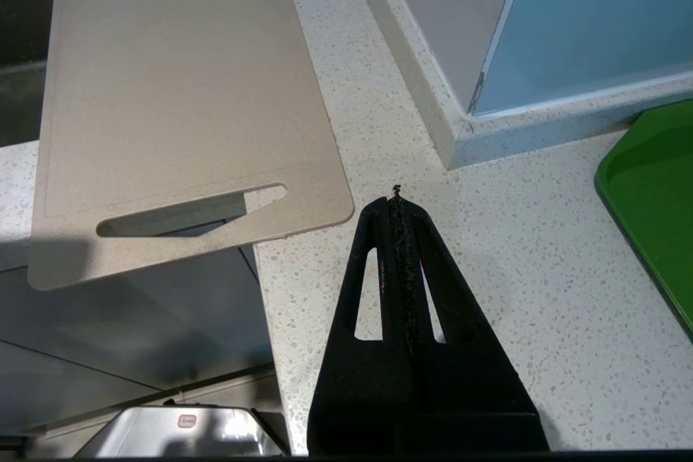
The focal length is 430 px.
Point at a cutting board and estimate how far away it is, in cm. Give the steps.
Pixel: (186, 119)
Edge pixels: (40, 142), (316, 80)
Size in pixels = sqrt((316 - 40)^2 + (142 - 80)^2) = 283 px
Actual size ≈ 24.4 cm
Depth = focal length * actual size / size in pixels = 430 * 24.4 / 283 = 37.1 cm
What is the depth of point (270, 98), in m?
0.381
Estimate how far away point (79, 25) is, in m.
0.414
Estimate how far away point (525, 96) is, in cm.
35.5
